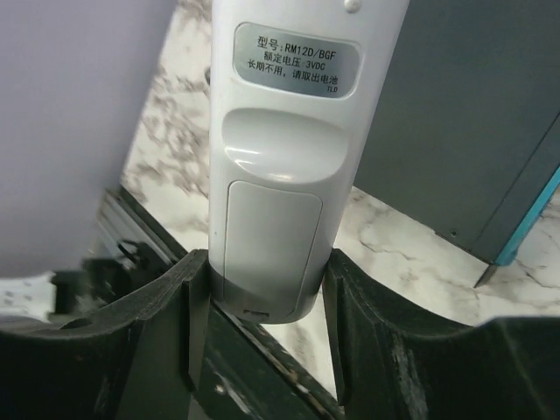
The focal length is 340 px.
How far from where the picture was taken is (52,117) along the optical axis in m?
0.590

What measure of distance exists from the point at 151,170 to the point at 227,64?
0.558 m

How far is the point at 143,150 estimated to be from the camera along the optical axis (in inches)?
24.69

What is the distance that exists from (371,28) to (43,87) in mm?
658

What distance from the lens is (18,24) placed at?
0.511 m

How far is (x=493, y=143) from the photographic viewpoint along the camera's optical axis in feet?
0.747

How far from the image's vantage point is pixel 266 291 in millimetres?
122

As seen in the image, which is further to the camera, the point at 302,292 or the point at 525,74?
the point at 525,74

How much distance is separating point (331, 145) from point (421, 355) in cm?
5.9

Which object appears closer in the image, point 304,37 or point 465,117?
point 304,37

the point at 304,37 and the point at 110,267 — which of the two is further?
the point at 110,267

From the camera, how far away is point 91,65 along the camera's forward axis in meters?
0.592

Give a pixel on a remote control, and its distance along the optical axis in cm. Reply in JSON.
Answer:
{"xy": [280, 131], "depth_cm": 9.2}

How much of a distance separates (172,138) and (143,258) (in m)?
0.204

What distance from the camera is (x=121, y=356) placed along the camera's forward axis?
6.6 centimetres

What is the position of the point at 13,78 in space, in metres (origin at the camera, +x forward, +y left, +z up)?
(0.533, 0.422, 0.210)

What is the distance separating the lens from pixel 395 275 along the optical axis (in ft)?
1.005

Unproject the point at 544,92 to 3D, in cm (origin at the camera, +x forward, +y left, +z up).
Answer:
(21.2, -16.4, 7.5)
